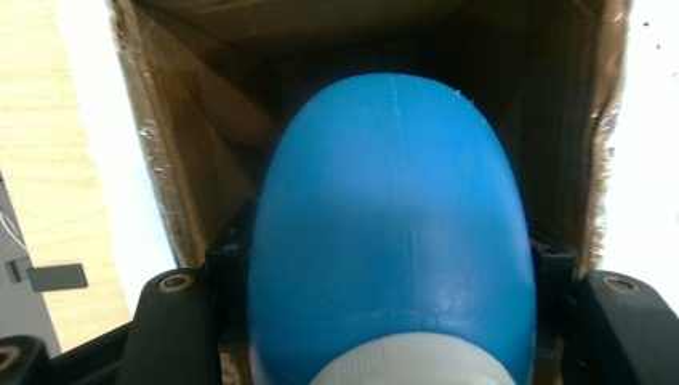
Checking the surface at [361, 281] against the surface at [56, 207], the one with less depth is the surface at [361, 281].
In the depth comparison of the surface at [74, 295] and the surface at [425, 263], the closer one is the surface at [425, 263].
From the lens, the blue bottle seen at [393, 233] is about 6.4cm away.
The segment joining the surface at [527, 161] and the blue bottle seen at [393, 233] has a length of 6.5cm.
